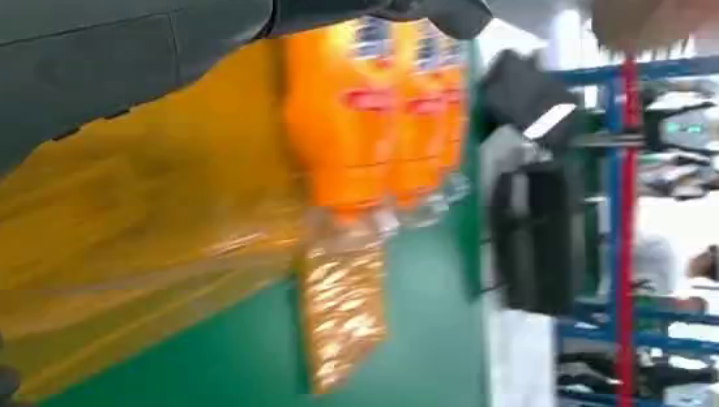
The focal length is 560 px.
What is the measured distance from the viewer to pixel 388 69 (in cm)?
39.2

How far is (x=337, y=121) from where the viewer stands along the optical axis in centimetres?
36.7

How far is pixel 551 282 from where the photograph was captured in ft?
3.148

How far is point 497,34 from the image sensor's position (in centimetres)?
97.0

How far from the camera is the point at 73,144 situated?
25.4cm

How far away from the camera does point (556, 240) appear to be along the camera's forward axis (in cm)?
95.1
